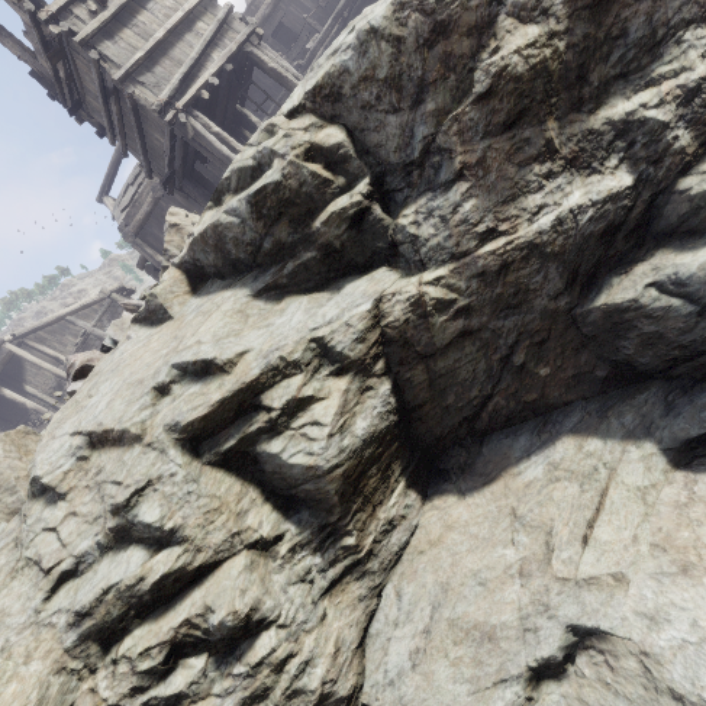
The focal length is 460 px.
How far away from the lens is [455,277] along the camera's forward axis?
4.57 meters

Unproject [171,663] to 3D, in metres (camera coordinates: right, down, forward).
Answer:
(-1.64, 2.84, 4.15)

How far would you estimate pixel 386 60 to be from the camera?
4.66 meters

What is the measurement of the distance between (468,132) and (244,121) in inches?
542

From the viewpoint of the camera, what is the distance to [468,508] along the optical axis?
16.2 ft

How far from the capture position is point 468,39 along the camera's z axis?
14.2 ft

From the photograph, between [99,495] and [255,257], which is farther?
[255,257]

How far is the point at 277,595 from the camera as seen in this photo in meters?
4.25

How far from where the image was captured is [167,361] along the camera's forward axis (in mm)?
4950

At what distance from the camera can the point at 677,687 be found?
3015 mm

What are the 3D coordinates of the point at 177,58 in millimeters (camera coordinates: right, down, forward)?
(-4276, -7211, 12468)

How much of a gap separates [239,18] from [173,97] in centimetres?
310

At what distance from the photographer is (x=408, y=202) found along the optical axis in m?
4.95

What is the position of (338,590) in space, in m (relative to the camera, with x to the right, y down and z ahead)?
(-0.14, 2.42, 4.56)

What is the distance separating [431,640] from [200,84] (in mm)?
13166

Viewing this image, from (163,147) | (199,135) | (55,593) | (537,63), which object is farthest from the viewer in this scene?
(163,147)

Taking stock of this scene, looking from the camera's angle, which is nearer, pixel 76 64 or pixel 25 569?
pixel 25 569

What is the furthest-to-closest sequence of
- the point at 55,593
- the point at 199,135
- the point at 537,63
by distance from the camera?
the point at 199,135
the point at 55,593
the point at 537,63

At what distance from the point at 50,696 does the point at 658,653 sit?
16.6 ft

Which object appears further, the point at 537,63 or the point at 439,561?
the point at 439,561

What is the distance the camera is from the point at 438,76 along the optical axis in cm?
457

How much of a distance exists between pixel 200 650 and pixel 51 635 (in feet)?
4.51

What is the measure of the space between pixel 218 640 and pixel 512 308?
4178 millimetres
